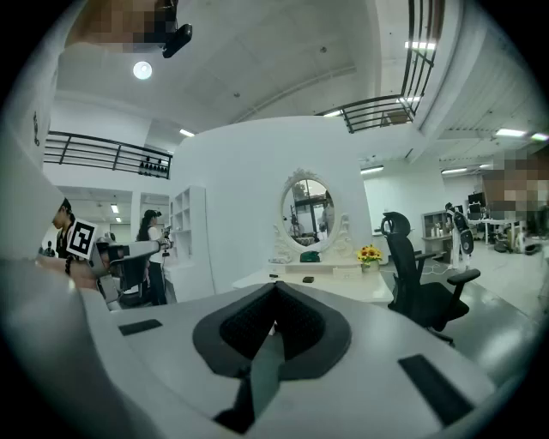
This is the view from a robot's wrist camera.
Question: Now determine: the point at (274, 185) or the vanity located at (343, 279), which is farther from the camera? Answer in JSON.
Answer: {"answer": "point at (274, 185)"}

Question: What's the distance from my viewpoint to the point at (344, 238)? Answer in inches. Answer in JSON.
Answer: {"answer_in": 35.0}

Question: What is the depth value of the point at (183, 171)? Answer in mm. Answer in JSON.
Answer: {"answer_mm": 2273}

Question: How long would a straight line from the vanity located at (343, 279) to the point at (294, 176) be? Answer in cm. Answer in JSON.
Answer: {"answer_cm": 85.8}

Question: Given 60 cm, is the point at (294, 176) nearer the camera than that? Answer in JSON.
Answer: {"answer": false}

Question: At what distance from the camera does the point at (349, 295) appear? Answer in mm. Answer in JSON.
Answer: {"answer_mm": 540}

